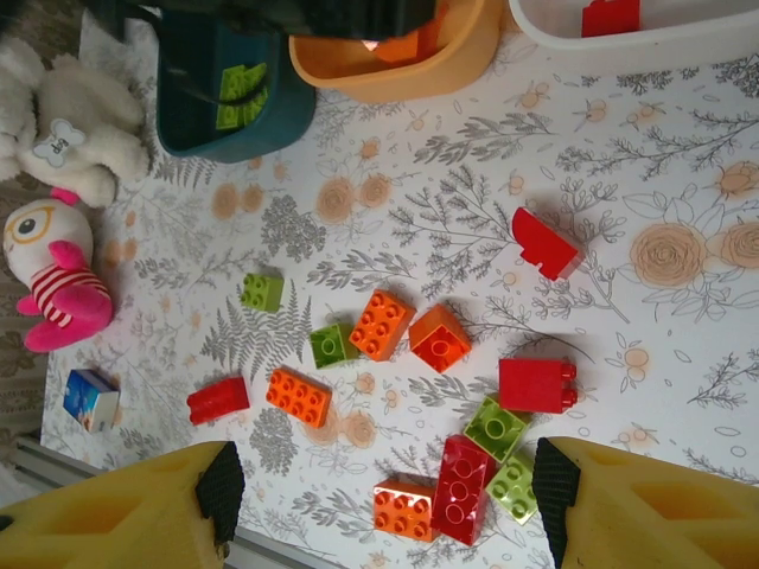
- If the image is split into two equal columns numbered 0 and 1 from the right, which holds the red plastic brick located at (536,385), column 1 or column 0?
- column 0
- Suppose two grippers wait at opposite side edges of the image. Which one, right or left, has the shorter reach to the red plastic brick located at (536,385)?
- right
